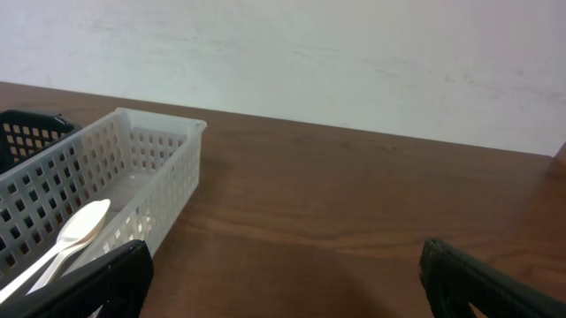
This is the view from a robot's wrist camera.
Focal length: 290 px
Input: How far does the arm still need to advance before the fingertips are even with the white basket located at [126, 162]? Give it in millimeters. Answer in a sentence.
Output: The white basket located at [126, 162] lies ahead of the gripper tips, along the gripper axis, by 281 millimeters.
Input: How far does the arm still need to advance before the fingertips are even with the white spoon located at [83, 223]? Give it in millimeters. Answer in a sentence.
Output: The white spoon located at [83, 223] lies ahead of the gripper tips, along the gripper axis, by 160 millimeters.
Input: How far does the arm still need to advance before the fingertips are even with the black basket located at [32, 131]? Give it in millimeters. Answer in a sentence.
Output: The black basket located at [32, 131] lies ahead of the gripper tips, along the gripper axis, by 243 millimeters.
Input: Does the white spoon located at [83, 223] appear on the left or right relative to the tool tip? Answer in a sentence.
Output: With the gripper as reference, the white spoon located at [83, 223] sits to the left.
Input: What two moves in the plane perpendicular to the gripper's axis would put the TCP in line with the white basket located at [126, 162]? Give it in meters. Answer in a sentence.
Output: In the gripper frame, pointing the fingers straight at the white basket located at [126, 162] calls for a shift of 0.212 meters left and 0.097 meters down.
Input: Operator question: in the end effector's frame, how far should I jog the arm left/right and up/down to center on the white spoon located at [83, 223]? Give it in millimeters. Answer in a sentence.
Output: To line the gripper up with the white spoon located at [83, 223] in its own frame, it should move 200 millimeters left and 109 millimeters down.
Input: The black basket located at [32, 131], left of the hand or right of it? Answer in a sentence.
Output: Relative to the end effector, the black basket located at [32, 131] falls on the left.
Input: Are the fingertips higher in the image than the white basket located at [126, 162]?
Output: No.
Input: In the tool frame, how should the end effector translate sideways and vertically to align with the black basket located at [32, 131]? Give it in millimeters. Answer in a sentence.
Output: The sideways and vertical offset from the gripper's axis to the black basket located at [32, 131] is 294 millimeters left and 39 millimeters down.
